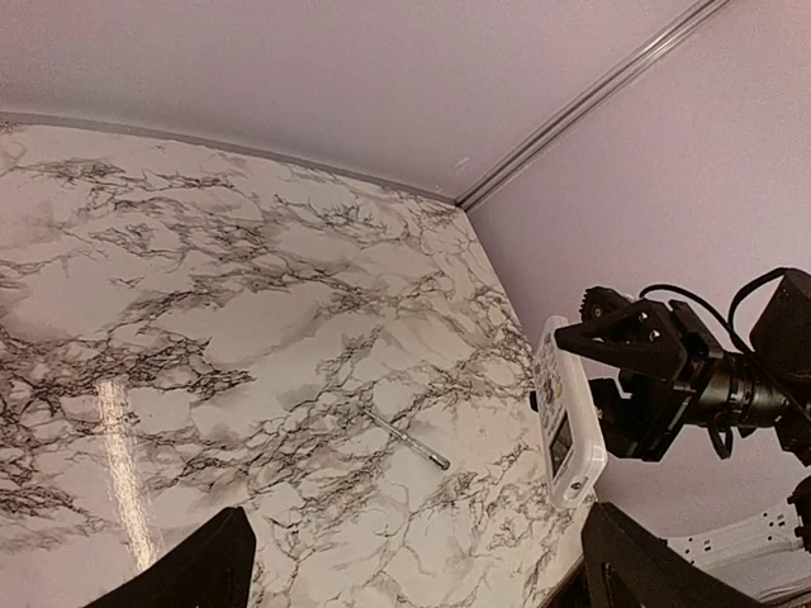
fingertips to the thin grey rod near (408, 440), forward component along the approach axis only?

0.307 m

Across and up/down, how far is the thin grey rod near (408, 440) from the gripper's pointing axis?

Left by 0.008 m / down by 0.235 m

